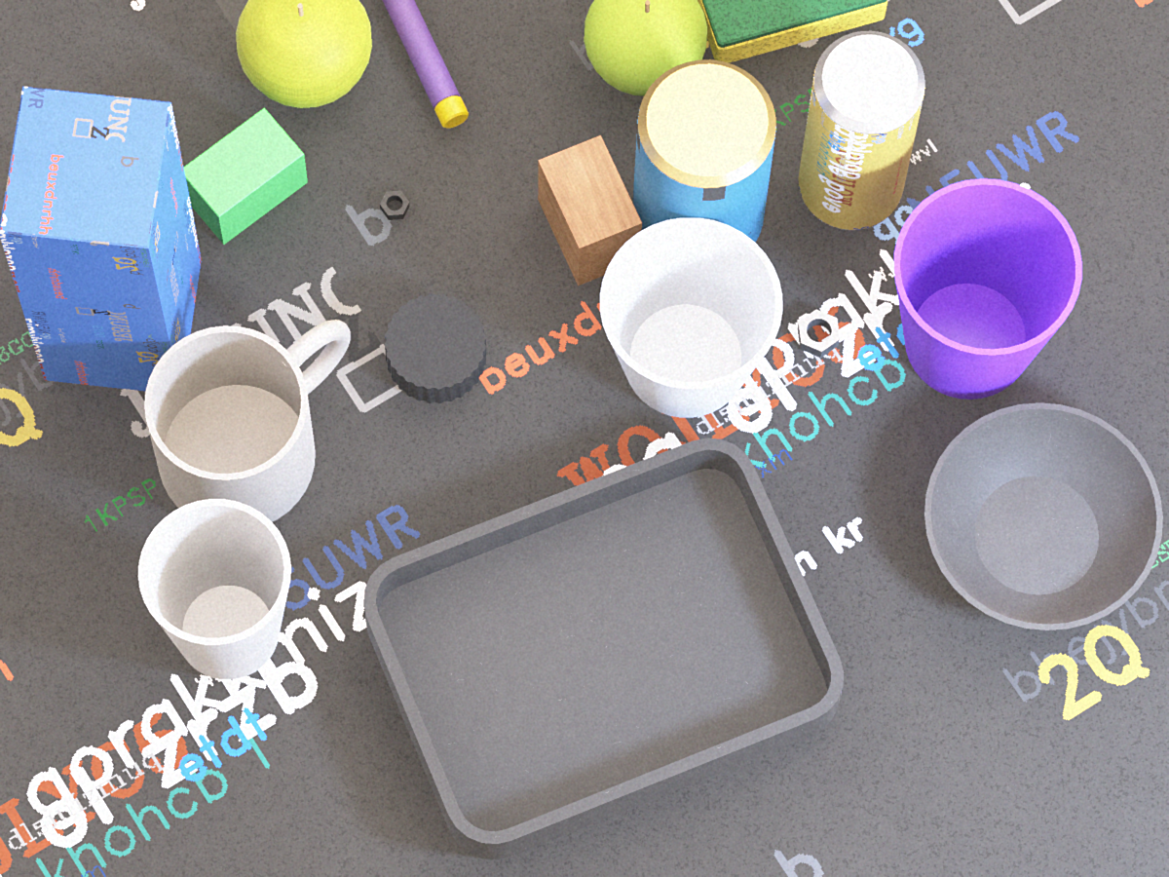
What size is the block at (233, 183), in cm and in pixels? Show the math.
Real size ≈ 5.9 cm
Edges: (196, 211), (291, 140)
Apparent size = sqrt((291 - 196)^2 + (211 - 140)^2) = 119 px
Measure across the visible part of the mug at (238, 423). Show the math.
Real size ≈ 8.2 cm
Edges: (227, 499), (253, 329)
Apparent size = sqrt((253 - 227)^2 + (499 - 329)^2) = 172 px
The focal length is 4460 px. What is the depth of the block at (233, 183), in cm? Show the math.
Distance = focal length * real size / apparent size = 4460 * 5.9 / 119 = 221.1 cm
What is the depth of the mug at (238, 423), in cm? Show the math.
Distance = focal length * real size / apparent size = 4460 * 8.2 / 172 = 212.6 cm
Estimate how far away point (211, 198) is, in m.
2.197
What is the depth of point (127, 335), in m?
2.129
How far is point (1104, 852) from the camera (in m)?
2.136
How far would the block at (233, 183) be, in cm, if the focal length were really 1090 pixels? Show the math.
Distance = focal length * real size / apparent size = 1090 * 5.9 / 119 = 54.0 cm
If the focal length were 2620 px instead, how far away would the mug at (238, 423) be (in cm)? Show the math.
Distance = focal length * real size / apparent size = 2620 * 8.2 / 172 = 124.9 cm
